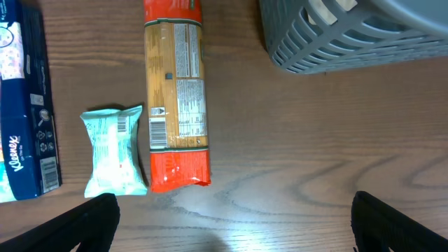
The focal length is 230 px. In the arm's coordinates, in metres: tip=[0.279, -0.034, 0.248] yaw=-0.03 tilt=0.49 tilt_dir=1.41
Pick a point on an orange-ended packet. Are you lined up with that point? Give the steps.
Orange-ended packet: pixel (173, 19)
Where the gripper would land: (212, 152)
Gap right in the picture ≈ -0.058 m
Gap up in the picture ≈ 0.185 m
Picture right, in the arm's axes = (cos(yaw), sin(yaw)) = (cos(-0.03), sin(-0.03)) = (1.000, -0.030)
Picture up, in the arm's axes = (-sin(yaw), cos(yaw)) = (0.030, 1.000)
Move = gap right × picture right + gap up × picture up = -0.058 × (1.000, -0.030) + 0.185 × (0.030, 1.000) = (-0.052, 0.187) m
Target = tip + move = (0.279, -0.034) + (-0.052, 0.187) = (0.227, 0.153) m
Length of the move = √((-0.052)² + 0.187²) = 0.194 m
Lined up (within 0.02 m)? 0.194 ≥ 0.02, so no
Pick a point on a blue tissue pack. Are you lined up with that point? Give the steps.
Blue tissue pack: pixel (30, 170)
Where the gripper would land: (212, 152)
Gap right in the picture ≈ -0.233 m
Gap up in the picture ≈ -0.020 m
Picture right, in the arm's axes = (cos(yaw), sin(yaw)) = (cos(-0.03), sin(-0.03)) = (1.000, -0.030)
Picture up, in the arm's axes = (-sin(yaw), cos(yaw)) = (0.030, 1.000)
Move = gap right × picture right + gap up × picture up = -0.233 × (1.000, -0.030) + (-0.020) × (0.030, 1.000) = (-0.234, -0.013) m
Target = tip + move = (0.279, -0.034) + (-0.234, -0.013) = (0.045, -0.047) m
Length of the move = √((-0.234)² + (-0.013)²) = 0.234 m
Lined up (within 0.02 m)? 0.234 ≥ 0.02, so no
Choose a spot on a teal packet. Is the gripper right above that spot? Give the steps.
Teal packet: pixel (110, 123)
Where the gripper would land: (212, 152)
Gap right in the picture ≈ -0.141 m
Gap up in the picture ≈ 0.042 m
Picture right, in the arm's axes = (cos(yaw), sin(yaw)) = (cos(-0.03), sin(-0.03)) = (1.000, -0.030)
Picture up, in the arm's axes = (-sin(yaw), cos(yaw)) = (0.030, 1.000)
Move = gap right × picture right + gap up × picture up = -0.141 × (1.000, -0.030) + 0.042 × (0.030, 1.000) = (-0.140, 0.046) m
Target = tip + move = (0.279, -0.034) + (-0.140, 0.046) = (0.139, 0.012) m
Length of the move = √((-0.140)² + 0.046²) = 0.147 m
Lined up (within 0.02 m)? 0.147 ≥ 0.02, so no
